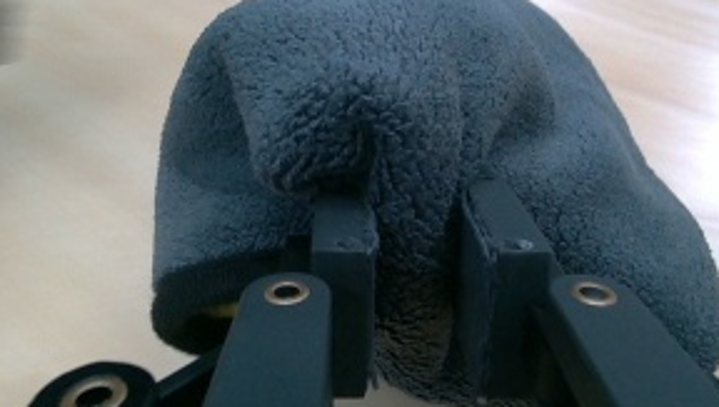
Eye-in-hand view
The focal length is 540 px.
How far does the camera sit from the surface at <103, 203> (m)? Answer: 0.258 meters.
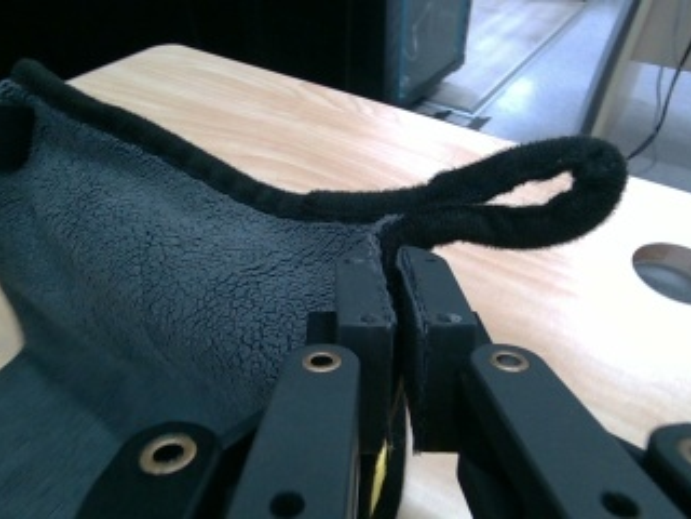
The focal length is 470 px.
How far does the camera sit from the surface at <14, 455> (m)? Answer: 0.203 meters.
